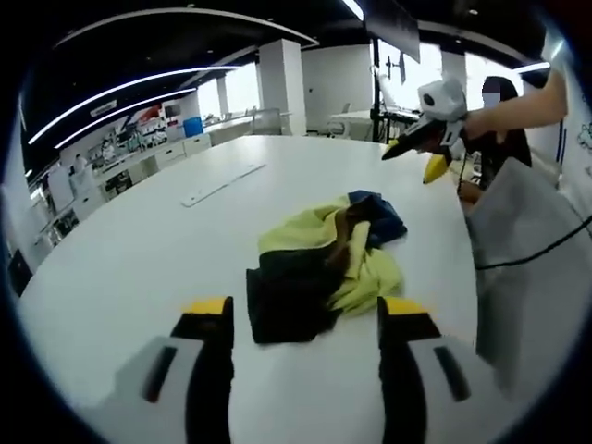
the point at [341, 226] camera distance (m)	0.22
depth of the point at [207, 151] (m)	0.95
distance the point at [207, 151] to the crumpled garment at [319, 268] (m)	1.04
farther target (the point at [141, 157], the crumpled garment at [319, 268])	point at [141, 157]
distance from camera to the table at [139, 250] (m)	0.29
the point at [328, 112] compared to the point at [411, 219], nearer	point at [411, 219]
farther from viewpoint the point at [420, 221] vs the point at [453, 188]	point at [453, 188]
